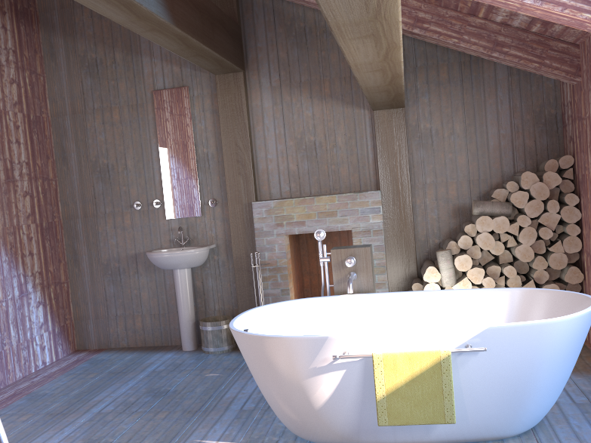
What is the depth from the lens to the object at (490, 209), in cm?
531.2
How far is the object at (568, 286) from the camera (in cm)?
538.1
